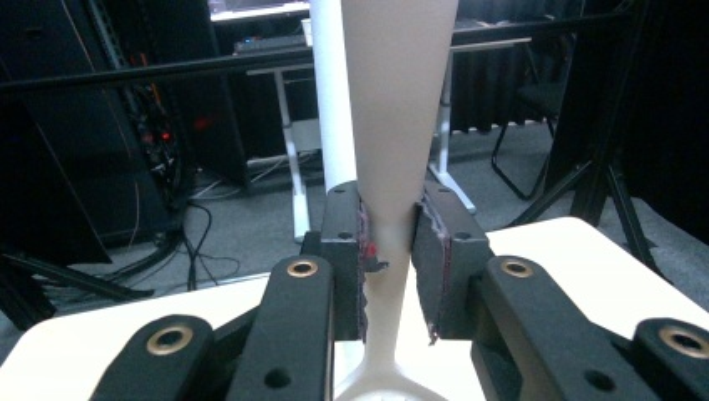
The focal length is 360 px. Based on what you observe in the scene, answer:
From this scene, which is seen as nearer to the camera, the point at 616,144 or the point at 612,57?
the point at 612,57

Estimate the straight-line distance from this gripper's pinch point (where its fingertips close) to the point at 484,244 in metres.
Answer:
0.040

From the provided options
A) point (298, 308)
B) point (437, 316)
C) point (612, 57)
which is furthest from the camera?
point (612, 57)

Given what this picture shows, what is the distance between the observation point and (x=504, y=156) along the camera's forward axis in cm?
201.5

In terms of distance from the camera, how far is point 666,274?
126.7cm

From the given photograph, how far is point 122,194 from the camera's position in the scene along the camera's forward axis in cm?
134.1

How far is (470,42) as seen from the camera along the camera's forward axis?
0.966m

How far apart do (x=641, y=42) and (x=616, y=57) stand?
0.071m

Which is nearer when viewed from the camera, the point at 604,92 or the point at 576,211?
the point at 604,92

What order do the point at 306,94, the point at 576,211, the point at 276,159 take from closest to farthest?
the point at 576,211 < the point at 306,94 < the point at 276,159

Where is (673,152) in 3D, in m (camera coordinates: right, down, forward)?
(1.007, -0.152, 1.138)

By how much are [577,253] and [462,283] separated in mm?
520

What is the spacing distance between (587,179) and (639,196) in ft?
0.633

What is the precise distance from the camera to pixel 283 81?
1.454m

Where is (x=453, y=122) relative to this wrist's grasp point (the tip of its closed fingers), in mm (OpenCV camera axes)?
(596, -484, 2099)

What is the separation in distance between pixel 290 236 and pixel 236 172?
511mm

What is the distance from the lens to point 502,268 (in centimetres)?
7.3

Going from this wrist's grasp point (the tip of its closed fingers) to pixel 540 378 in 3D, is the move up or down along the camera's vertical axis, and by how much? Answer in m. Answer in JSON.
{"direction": "down", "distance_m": 0.018}

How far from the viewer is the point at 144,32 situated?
1.569 metres

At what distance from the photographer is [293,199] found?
1.713m

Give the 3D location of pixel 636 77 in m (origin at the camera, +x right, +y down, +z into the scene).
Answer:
(0.854, -0.374, 1.091)

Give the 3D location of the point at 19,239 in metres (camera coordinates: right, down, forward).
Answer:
(-0.997, 0.116, 1.071)

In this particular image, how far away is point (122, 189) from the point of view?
4.370 ft

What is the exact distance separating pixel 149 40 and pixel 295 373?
1.935 metres

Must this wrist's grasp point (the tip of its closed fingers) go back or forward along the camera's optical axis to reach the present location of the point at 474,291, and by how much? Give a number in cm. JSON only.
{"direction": "back", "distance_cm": 3.4}

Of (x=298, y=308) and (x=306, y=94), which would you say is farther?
(x=306, y=94)

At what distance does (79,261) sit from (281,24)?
47.81 inches
